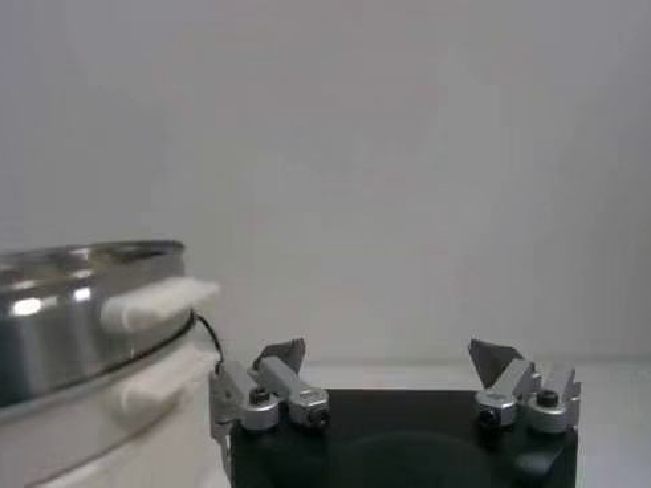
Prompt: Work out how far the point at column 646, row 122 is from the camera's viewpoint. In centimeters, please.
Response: 51 centimeters

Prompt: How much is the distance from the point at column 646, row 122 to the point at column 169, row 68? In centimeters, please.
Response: 66 centimeters

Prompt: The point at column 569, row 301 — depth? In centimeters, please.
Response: 57 centimeters

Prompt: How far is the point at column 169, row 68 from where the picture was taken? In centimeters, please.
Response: 65 centimeters

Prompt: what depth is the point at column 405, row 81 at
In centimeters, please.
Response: 57 centimeters

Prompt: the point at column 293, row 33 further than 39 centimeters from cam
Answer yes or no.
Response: Yes

